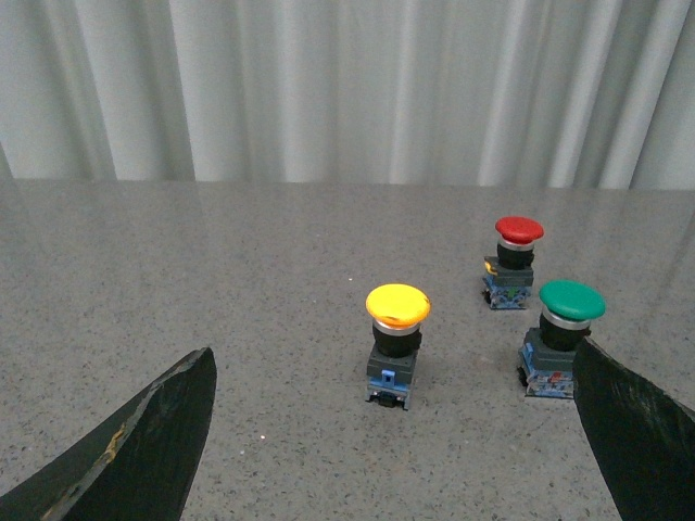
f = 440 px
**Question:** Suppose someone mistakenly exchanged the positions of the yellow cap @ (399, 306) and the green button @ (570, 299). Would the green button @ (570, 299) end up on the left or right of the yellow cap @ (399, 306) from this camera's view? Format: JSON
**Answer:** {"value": "left"}

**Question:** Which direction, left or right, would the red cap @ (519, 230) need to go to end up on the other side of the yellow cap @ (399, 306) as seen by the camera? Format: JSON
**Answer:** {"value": "left"}

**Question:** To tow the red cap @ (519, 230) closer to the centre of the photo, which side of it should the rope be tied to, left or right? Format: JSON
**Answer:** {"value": "left"}

